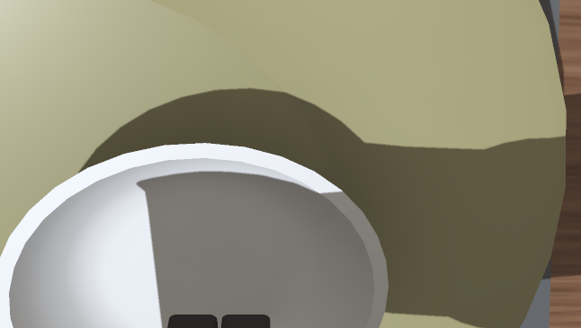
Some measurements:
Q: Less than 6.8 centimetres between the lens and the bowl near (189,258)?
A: No
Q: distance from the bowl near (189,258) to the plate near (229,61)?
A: distance from the bowl near (189,258) to the plate near (229,61) is roughly 4.5 centimetres
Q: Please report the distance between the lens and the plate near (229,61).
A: Along the camera's viewing axis, the plate near (229,61) is 11.2 centimetres out.
